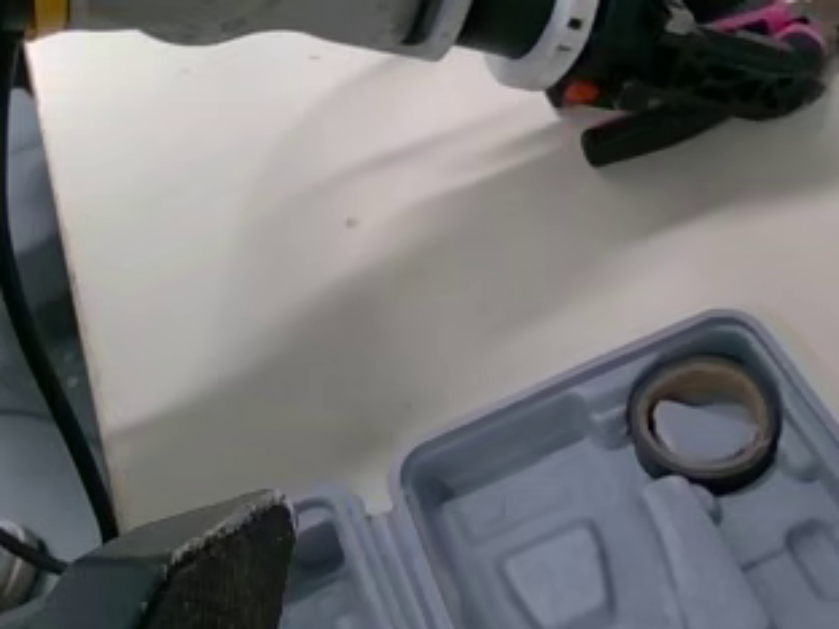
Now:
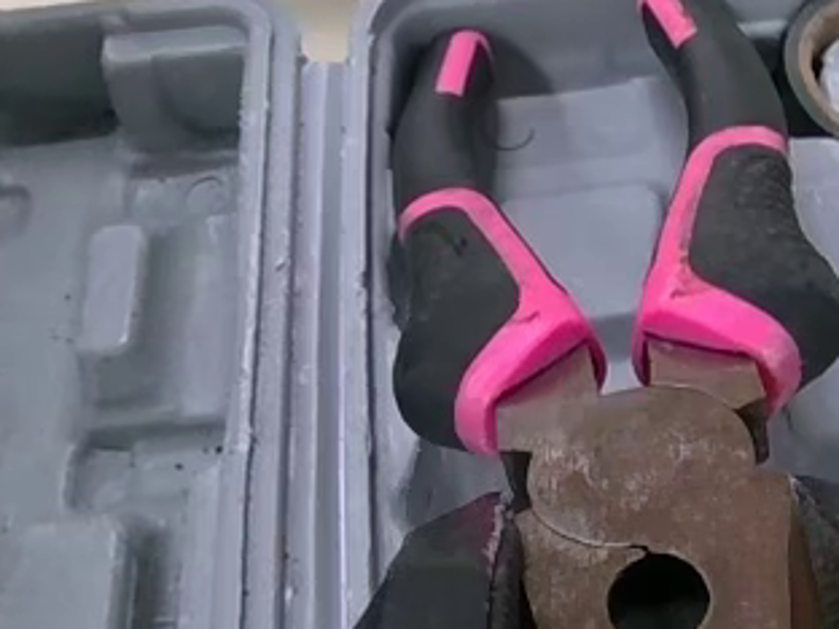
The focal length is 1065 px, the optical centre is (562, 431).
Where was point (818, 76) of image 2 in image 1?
[654, 433]
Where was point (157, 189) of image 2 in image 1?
[297, 609]
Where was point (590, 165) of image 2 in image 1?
[546, 522]
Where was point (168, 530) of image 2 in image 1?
out of view
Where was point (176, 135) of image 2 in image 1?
[301, 575]
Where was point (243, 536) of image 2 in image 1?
out of view
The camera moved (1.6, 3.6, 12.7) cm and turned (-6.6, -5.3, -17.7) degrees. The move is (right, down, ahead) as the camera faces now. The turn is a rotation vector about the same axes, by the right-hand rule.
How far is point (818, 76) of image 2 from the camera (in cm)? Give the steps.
Same point in image 1: (654, 433)
Lens distortion: small
With the camera's turn undone = (654, 433) rotated by (6.6, 5.3, 17.7) degrees = (768, 355)
Parallax in y = 355 - 76 = 279 px
Pixels from centre = 355 - 431 = -76 px
Depth = (focal length * move down - pixels from centre * move ahead) / parallax = (1065 * 3.6 - (-76) * 12.7) / 279 = (3834 - (-965.2)) / 279 = 4799.2 / 279 = 17.2 cm
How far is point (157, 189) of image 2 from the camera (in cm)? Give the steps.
Same point in image 1: (297, 609)
Lens distortion: small
With the camera's turn undone = (297, 609) rotated by (6.6, 5.3, 17.7) degrees = (378, 413)
Parallax in y = 413 - 189 = 224 px
Pixels from centre = 413 - 431 = -18 px
Depth = (focal length * move down - pixels from centre * move ahead) / parallax = (1065 * 3.6 - (-18) * 12.7) / 224 = (3834 - (-228.6)) / 224 = 4062.6 / 224 = 18.1 cm
